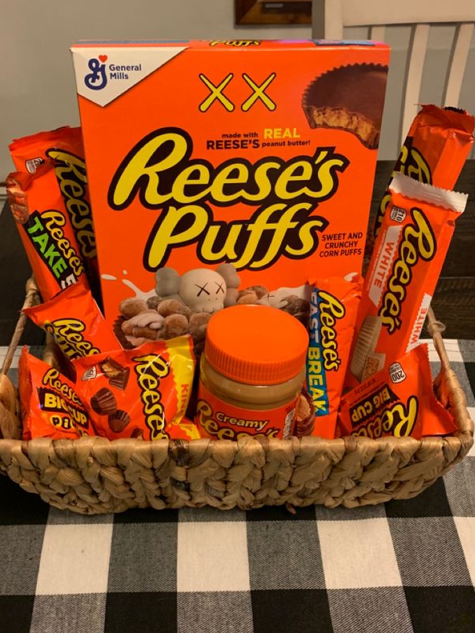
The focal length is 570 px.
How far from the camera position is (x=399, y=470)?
47cm

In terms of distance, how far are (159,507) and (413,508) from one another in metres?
0.23

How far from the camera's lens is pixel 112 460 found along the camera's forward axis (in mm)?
440

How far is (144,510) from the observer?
524 mm

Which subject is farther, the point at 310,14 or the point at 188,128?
the point at 310,14

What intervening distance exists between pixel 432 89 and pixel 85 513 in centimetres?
152

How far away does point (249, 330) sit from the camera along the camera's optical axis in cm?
47

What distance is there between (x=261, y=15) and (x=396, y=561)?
138cm

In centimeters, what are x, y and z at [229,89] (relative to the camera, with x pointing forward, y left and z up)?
(49, 1, 19)

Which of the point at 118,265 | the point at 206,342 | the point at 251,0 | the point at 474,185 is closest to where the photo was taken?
the point at 206,342

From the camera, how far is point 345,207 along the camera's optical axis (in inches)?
22.1

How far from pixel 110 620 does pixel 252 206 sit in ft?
1.23

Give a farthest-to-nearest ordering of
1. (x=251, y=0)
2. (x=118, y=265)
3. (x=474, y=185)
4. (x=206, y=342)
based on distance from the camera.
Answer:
(x=251, y=0), (x=474, y=185), (x=118, y=265), (x=206, y=342)

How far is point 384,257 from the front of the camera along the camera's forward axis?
0.56 metres

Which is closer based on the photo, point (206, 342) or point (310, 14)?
point (206, 342)

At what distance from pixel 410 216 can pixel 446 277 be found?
27 cm

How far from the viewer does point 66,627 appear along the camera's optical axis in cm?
45

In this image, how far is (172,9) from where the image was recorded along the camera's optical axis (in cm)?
146

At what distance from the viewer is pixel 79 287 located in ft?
1.82

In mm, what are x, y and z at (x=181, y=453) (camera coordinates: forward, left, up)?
(436, 42, -104)

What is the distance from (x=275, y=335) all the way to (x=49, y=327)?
0.72ft

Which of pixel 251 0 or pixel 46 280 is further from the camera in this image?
pixel 251 0

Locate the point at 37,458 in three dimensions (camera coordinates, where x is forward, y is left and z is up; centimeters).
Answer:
(43, 15, -11)
